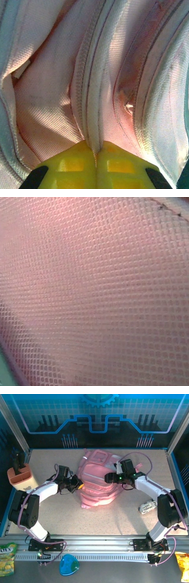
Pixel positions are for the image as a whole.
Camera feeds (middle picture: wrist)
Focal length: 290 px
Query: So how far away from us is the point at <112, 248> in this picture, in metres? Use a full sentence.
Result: Looking through the camera, the point at <112, 248> is about 0.106 metres away.
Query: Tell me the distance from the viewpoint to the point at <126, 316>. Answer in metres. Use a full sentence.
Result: The distance between the lens and the point at <126, 316> is 0.095 metres.
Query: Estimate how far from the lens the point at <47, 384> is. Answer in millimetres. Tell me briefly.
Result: The point at <47, 384> sits 107 millimetres from the camera.
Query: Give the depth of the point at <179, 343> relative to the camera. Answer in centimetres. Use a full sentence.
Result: The range from the camera to the point at <179, 343> is 8.4 centimetres.
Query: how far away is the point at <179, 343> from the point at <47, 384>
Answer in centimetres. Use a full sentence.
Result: The vector from the point at <47, 384> to the point at <179, 343> has a length of 5.3 centimetres.
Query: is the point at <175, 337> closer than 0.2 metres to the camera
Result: Yes
